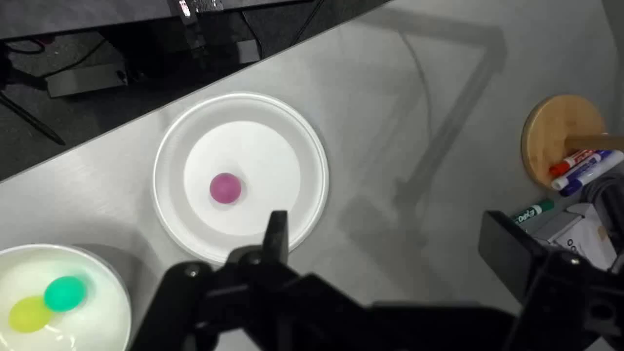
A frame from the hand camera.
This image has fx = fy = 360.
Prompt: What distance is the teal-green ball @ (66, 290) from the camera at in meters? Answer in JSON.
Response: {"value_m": 0.406}

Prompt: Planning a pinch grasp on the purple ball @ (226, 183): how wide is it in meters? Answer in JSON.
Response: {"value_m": 0.038}

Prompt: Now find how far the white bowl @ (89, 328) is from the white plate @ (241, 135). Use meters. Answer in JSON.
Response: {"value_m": 0.298}

